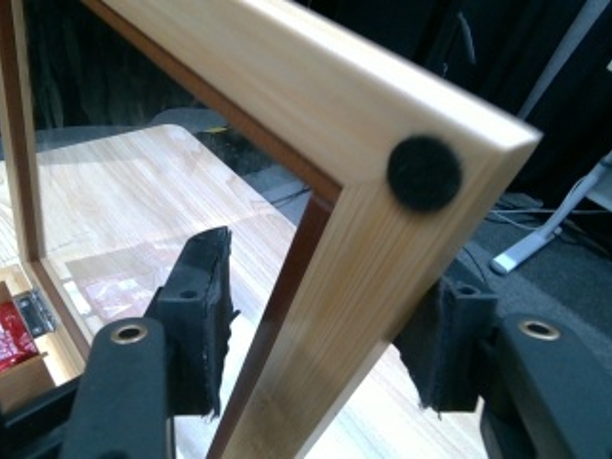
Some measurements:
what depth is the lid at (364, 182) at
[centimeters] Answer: The camera is 5.9 cm from the lid at (364, 182).
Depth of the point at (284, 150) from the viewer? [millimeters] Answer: Its depth is about 66 mm.
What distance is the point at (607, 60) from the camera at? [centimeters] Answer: 158.1 cm.
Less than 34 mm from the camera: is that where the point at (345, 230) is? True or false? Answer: False.
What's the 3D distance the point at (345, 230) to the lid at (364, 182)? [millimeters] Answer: I get 9 mm.
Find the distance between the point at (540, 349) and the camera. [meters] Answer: Looks like 0.064 m.
